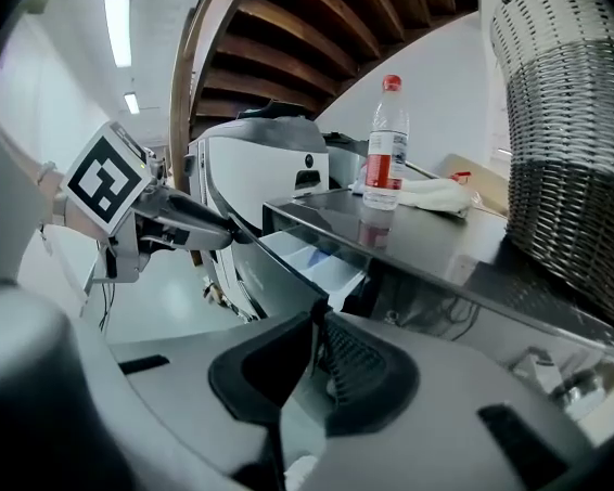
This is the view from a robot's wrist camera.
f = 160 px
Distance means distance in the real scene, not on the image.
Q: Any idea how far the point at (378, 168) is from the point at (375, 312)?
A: Around 20.7 centimetres, point to point.
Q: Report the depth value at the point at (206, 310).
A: Roughly 104.0 centimetres.
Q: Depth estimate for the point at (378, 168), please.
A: 22.6 centimetres or so.
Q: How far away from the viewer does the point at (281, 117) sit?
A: It's 49.3 centimetres away.
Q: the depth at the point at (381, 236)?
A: It's roughly 16.1 centimetres from the lens.
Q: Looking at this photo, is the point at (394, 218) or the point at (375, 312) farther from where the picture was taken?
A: The point at (394, 218) is further away.
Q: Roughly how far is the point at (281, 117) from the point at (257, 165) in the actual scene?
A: They're about 22.0 centimetres apart.
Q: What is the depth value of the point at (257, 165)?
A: Looks like 46.9 centimetres.
